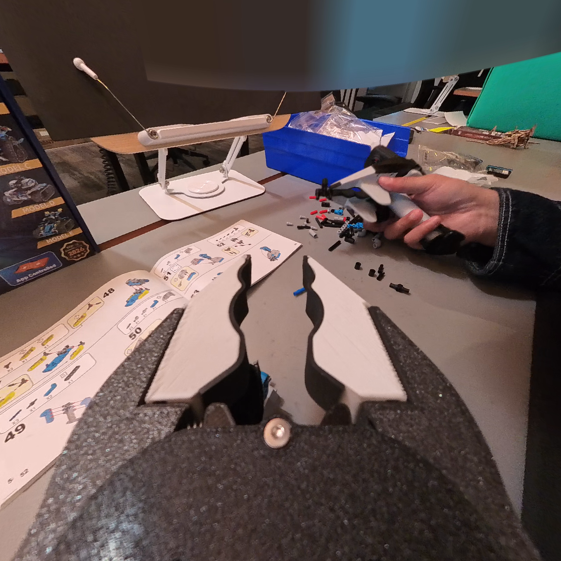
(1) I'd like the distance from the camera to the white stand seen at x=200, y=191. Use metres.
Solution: 0.474 m
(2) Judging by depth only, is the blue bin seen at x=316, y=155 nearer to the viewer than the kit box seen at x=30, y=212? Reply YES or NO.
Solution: NO
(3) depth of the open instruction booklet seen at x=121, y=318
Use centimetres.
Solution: 24.1 cm
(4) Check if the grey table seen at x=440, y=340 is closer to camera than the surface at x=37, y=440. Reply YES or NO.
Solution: NO
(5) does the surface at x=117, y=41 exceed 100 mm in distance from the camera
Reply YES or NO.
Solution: YES
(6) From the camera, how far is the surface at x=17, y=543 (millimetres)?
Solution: 142 mm
